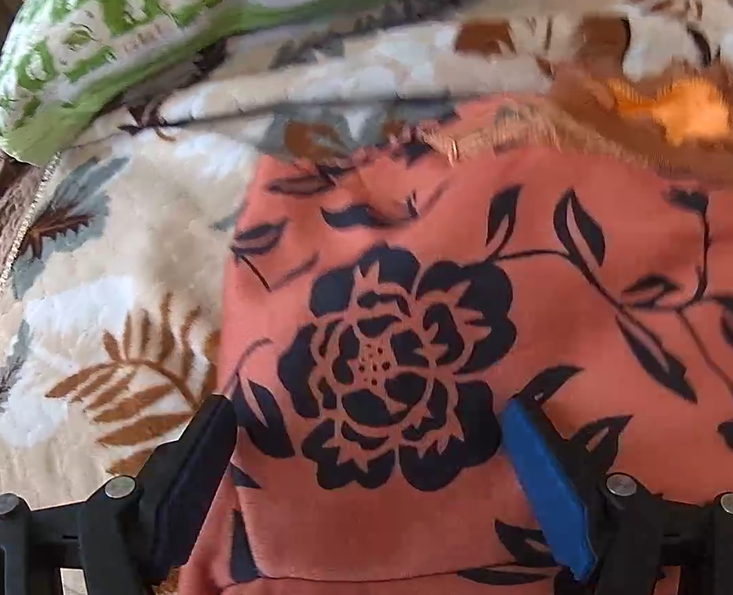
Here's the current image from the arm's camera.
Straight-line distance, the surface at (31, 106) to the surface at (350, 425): 36 centimeters.
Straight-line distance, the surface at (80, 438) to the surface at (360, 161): 20 centimeters.
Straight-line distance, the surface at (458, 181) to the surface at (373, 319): 6 centimeters.
